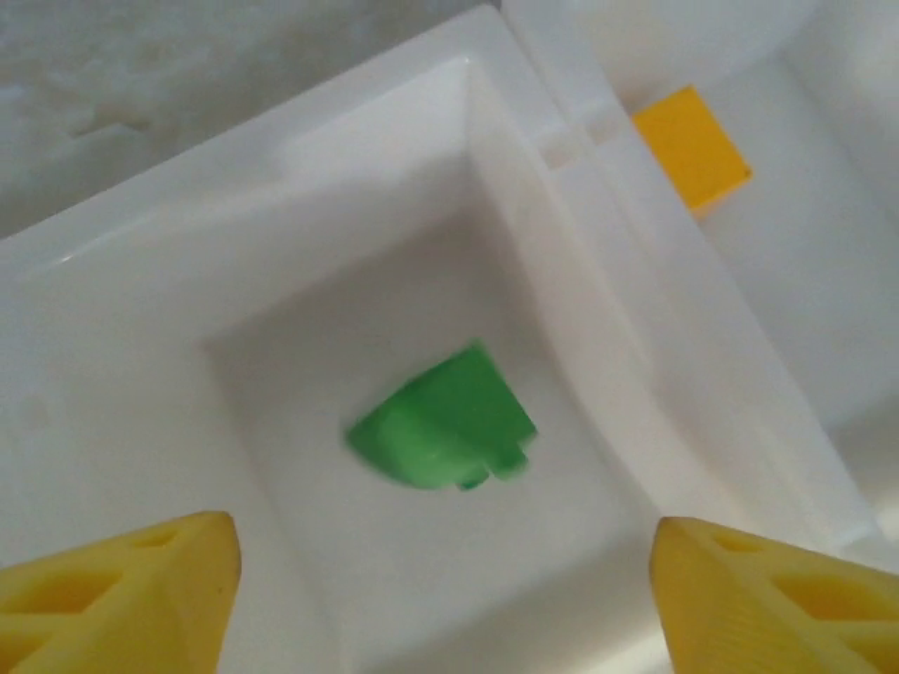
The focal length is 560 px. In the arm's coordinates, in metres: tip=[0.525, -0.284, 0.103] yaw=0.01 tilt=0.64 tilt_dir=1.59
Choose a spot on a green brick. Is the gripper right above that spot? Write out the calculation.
Green brick: pixel (443, 424)
Spot straight below the gripper: (447, 498)
Gap right in the picture ≈ -0.001 m
Gap up in the picture ≈ 0.021 m
Picture right, in the arm's axes = (cos(yaw), sin(yaw)) = (cos(0.01), sin(0.01)) = (1.000, 0.010)
Picture up, in the arm's axes = (-sin(yaw), cos(yaw)) = (-0.010, 1.000)
Move = gap right × picture right + gap up × picture up = -0.001 × (1.000, 0.010) + 0.021 × (-0.010, 1.000) = (-0.001, 0.021) m
New position = tip + move = (0.525, -0.284) + (-0.001, 0.021) = (0.524, -0.263) m
Length of the move = √((-0.001)² + 0.021²) = 0.021 m
Lined up (within 0.02 m)? 0.021 ≥ 0.02, so no
